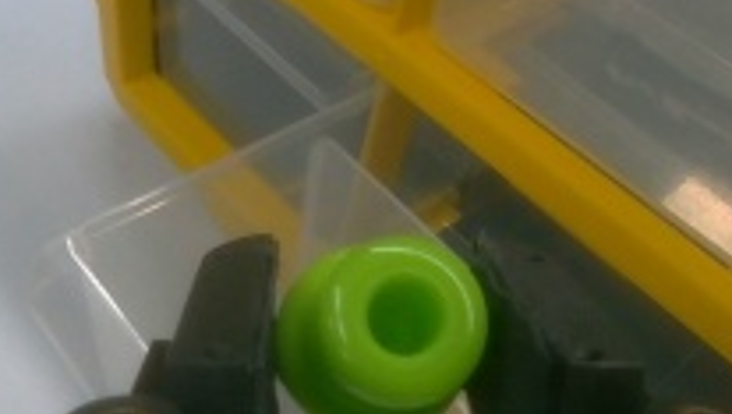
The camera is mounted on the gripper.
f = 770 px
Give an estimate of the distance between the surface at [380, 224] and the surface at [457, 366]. 10.7 cm
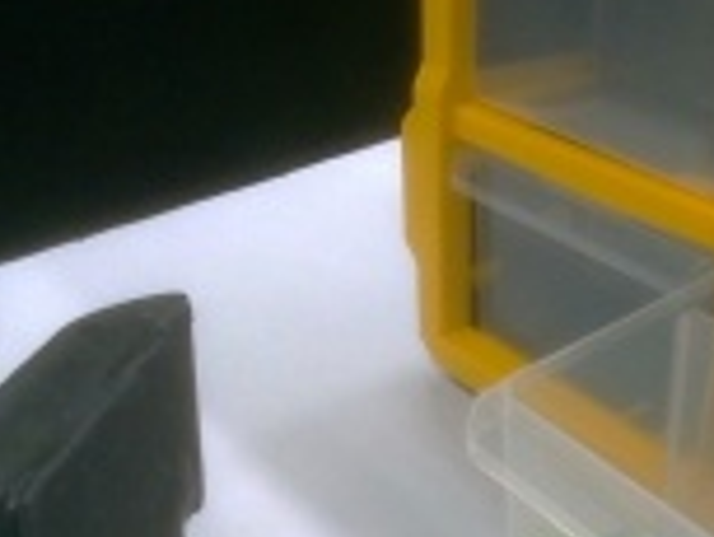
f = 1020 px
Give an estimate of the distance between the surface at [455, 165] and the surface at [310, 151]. 26.7 cm
